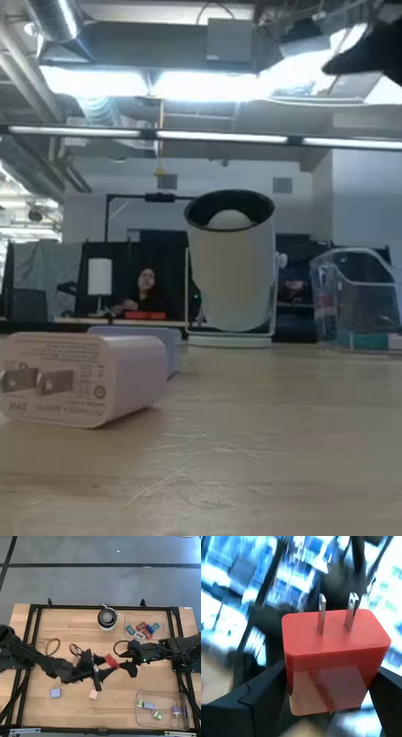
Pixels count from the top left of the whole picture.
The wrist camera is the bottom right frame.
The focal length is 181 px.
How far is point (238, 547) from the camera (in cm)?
286.9
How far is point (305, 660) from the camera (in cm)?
7.5
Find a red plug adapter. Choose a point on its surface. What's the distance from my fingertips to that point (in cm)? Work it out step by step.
Where the fingertips would meet: at (326, 670), depth ~ 11.0 cm
Red plug adapter: at (333, 659), depth ~ 7.7 cm
Forward = object depth - fingertip depth = 7.7 - 11.0 = -3.3 cm
Right of the fingertips ~ 0.0 cm
Down from the fingertips ~ -1.0 cm
Total distance = sqrt(forward**2 + right**2 + down**2) = sqrt((-3.3)**2 + 0.0**2 + (-1.0)**2) = 3.4 cm
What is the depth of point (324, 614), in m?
0.077
